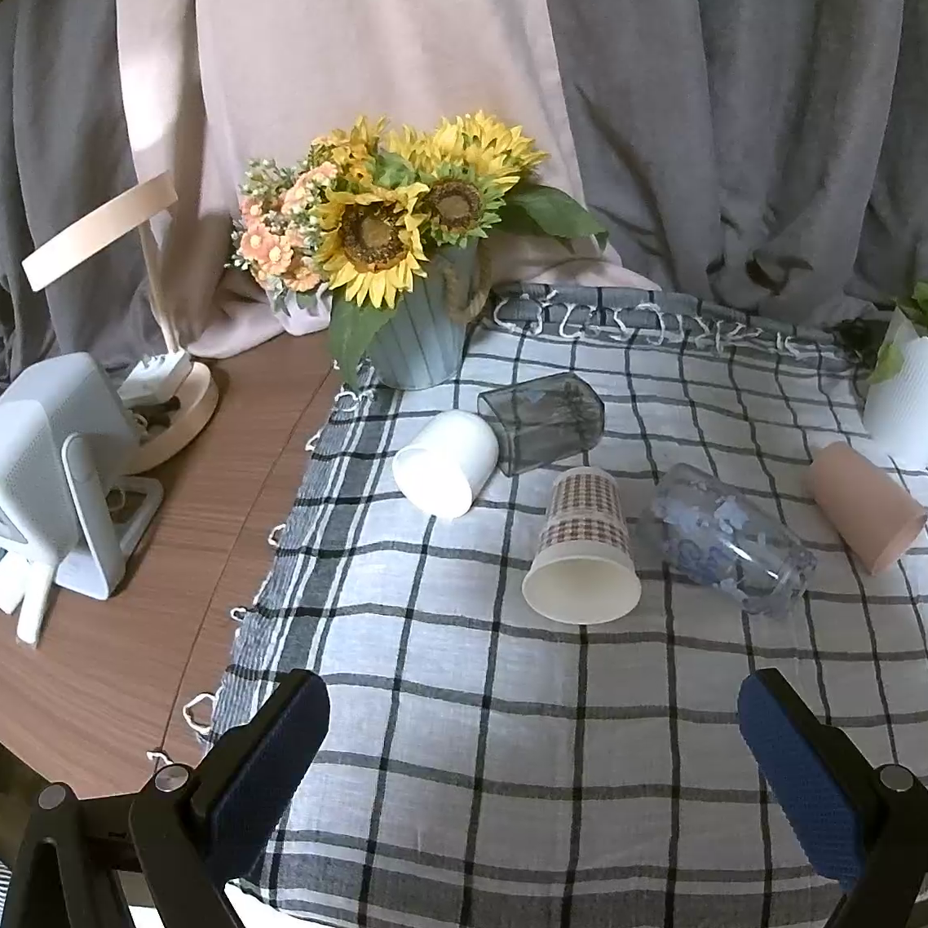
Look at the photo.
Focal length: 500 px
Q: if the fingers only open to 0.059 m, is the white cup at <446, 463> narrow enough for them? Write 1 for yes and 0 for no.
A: 0
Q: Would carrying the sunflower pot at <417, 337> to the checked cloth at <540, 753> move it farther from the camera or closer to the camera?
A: Closer.
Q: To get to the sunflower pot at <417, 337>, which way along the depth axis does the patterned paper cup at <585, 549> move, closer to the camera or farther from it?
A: Farther.
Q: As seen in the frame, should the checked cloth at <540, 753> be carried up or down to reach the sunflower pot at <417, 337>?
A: Up.
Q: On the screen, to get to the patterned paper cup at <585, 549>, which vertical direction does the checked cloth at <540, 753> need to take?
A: Up.
